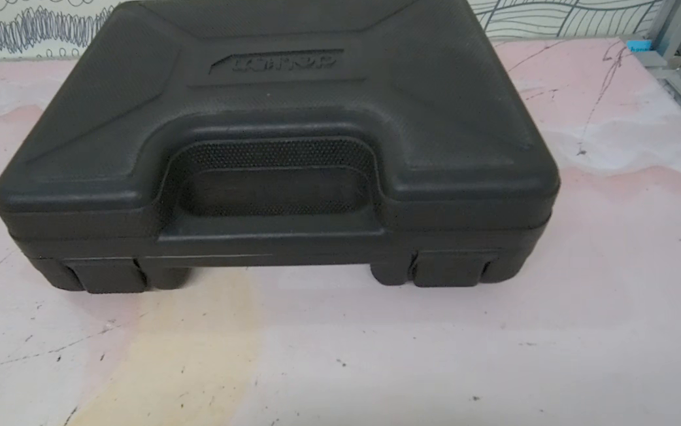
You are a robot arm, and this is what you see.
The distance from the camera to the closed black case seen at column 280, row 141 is 212 mm.
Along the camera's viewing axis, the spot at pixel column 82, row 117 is 205 mm out.
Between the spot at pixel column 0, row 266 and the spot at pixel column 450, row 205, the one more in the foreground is the spot at pixel column 450, row 205.
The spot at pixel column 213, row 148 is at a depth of 208 mm.
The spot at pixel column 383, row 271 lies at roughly 215 mm from the camera.
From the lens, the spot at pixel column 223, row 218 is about 204 mm away.
